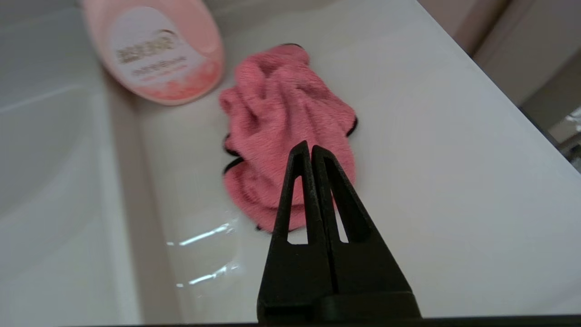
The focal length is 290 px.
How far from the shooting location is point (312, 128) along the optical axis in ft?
0.843

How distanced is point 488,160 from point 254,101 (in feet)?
0.774

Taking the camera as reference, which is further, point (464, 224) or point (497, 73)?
point (497, 73)

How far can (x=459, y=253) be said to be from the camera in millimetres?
256

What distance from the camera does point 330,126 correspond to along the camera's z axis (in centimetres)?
26.5

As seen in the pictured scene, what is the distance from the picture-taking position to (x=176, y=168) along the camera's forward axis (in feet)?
1.019

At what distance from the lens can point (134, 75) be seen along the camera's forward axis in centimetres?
28.4

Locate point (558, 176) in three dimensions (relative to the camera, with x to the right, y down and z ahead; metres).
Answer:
(0.255, 0.012, 0.277)

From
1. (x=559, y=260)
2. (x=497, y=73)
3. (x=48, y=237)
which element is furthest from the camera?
(x=497, y=73)

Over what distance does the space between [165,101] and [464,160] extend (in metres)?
0.321

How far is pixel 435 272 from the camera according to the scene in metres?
0.251

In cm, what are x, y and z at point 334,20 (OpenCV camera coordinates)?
(5.7, -18.8, 38.3)

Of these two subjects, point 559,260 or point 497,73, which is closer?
point 559,260

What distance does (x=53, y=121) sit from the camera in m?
0.285

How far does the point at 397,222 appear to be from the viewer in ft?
0.889

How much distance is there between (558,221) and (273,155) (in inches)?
10.35

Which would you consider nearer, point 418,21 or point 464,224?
point 464,224

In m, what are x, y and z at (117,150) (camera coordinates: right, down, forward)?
(-0.160, -0.012, 0.268)

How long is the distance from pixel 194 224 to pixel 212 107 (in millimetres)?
132

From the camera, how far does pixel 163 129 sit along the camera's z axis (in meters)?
0.330

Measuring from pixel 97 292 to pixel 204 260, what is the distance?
0.112 metres

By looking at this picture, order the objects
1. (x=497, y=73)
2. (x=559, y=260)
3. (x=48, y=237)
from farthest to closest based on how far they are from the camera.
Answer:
(x=497, y=73) → (x=48, y=237) → (x=559, y=260)
